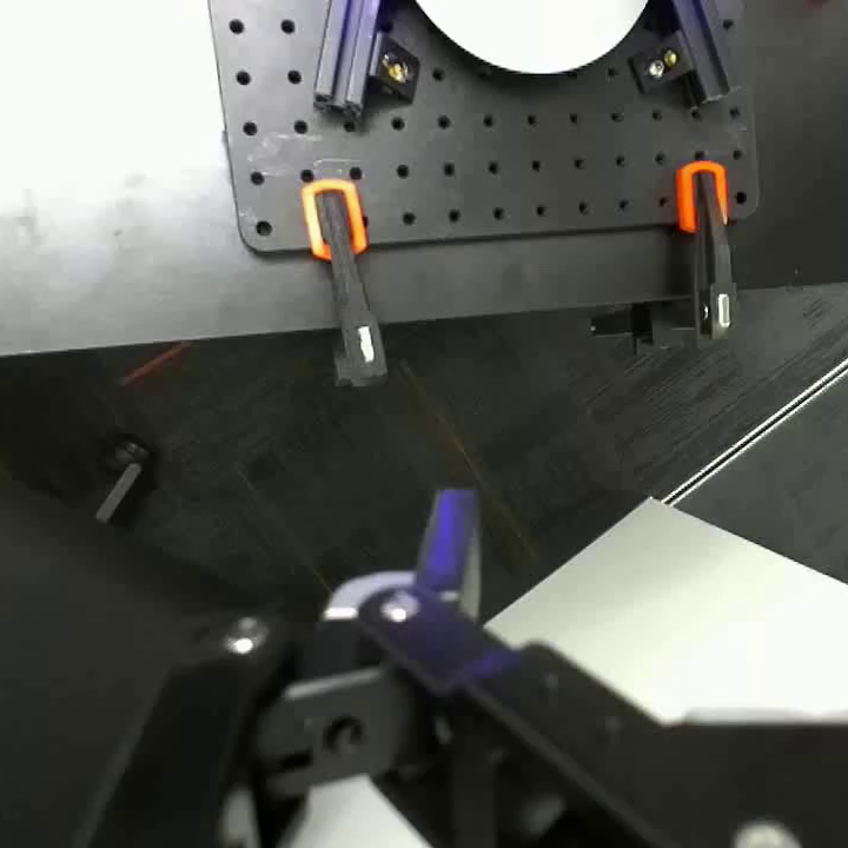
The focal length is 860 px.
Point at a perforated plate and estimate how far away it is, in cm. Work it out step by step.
Pixel: (516, 154)
Endpoints: (226, 127), (748, 93)
Size in the image = √((748 - 226)² + (127 - 93)²) = 523 px
Actual size ≈ 30.0 cm
Distance = focal length · actual size / size in the image = 860 · 30.0 / 523 = 49.3 cm
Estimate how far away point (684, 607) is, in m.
1.110
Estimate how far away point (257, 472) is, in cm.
138.8
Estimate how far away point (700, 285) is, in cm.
50.2
